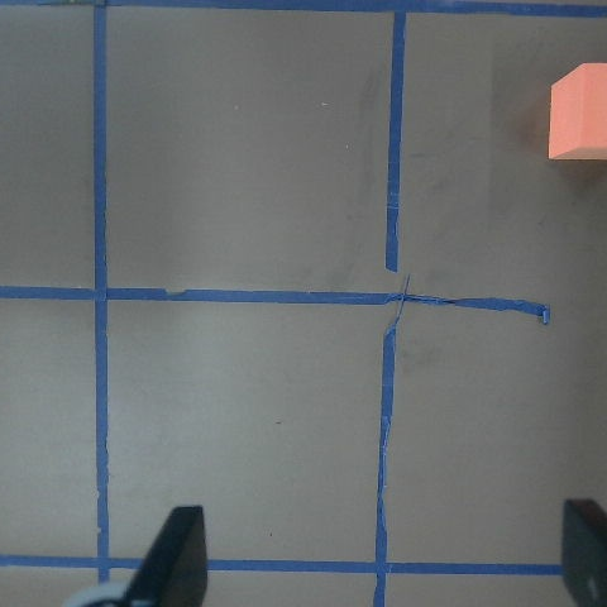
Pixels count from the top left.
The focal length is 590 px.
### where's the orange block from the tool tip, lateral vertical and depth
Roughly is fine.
Right: 181 millimetres, up: 175 millimetres, forward: 286 millimetres

